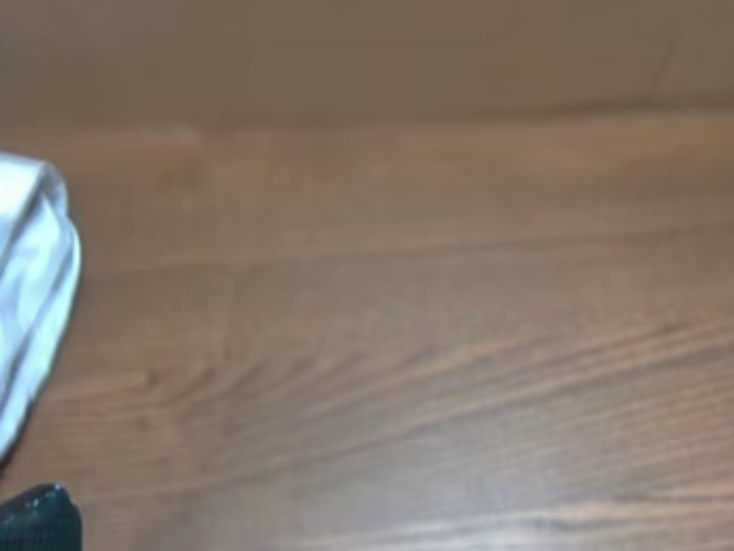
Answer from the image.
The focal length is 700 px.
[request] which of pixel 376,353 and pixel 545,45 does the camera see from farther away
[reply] Pixel 545,45.
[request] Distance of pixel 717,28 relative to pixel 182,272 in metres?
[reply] About 0.512 m.
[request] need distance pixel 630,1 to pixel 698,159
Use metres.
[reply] About 0.157 m.
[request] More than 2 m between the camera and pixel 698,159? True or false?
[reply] False.
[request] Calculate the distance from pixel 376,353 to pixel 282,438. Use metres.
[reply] About 0.085 m.
